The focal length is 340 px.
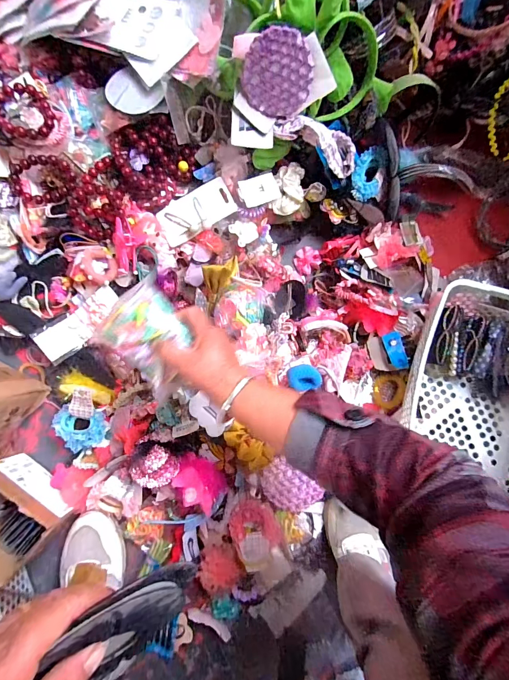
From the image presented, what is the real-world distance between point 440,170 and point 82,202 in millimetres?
577

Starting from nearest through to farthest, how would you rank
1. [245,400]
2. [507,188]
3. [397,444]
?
[397,444]
[245,400]
[507,188]

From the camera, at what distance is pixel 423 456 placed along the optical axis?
0.943 ft

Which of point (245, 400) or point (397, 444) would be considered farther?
point (245, 400)

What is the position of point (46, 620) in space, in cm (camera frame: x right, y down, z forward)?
(-10.2, 13.7, 16.5)

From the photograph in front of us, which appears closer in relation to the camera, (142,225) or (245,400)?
(245,400)

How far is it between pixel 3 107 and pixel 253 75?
0.360 metres

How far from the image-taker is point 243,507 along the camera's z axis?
1.807 feet

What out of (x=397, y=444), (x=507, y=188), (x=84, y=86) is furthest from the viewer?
(x=507, y=188)

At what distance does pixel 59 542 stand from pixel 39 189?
0.567m

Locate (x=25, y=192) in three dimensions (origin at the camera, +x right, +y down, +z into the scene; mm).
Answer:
(-357, -230, 527)

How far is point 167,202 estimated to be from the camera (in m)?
0.577

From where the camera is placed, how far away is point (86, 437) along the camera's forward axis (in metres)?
0.525

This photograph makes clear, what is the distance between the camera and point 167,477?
0.499 metres

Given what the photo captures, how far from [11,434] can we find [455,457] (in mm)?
625

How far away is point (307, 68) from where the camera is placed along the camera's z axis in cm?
45.8

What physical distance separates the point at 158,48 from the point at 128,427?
0.564 meters

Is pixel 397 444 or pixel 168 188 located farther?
pixel 168 188

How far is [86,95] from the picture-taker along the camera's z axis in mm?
533

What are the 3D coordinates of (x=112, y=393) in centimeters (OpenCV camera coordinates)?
(-23.9, 9.0, 56.9)

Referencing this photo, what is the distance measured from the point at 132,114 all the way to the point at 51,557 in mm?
707

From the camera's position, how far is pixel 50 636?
0.533ft

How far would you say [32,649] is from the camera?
0.510 feet
